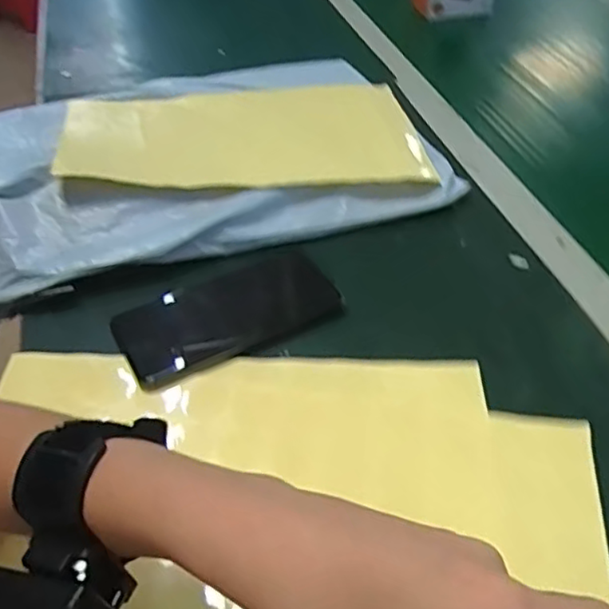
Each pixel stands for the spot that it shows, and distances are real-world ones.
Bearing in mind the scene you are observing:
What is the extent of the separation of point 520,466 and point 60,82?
0.718 meters

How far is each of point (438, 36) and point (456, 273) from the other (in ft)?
2.550

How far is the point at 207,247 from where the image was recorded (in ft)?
1.661

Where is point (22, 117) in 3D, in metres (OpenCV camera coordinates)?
(-0.270, -0.179, 0.609)

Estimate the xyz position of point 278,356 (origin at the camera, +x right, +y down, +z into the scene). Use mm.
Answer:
(-18, 36, 442)

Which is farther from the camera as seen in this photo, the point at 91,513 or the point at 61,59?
the point at 61,59

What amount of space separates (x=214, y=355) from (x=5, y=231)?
19.9cm

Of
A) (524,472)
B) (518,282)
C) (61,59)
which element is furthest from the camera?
(61,59)

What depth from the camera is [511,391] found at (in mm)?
414

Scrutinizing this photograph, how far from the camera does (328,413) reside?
39.8 centimetres

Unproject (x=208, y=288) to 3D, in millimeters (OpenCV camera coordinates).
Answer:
(-72, -12, 476)

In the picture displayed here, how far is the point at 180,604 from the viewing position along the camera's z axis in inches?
13.12

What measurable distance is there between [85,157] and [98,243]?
0.465 ft

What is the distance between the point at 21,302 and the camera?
47.3 cm

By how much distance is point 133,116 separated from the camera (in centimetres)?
60.4

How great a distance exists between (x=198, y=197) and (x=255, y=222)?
50 millimetres

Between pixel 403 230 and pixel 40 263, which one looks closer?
pixel 40 263

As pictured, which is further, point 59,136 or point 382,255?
point 59,136

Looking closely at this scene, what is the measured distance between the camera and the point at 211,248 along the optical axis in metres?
0.507

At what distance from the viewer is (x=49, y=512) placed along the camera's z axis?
0.245 metres

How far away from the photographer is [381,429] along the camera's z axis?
0.391 meters

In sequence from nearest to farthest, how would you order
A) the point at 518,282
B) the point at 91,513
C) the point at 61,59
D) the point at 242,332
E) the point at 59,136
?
the point at 91,513, the point at 242,332, the point at 518,282, the point at 59,136, the point at 61,59

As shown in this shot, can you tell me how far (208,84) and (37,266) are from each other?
0.986 ft
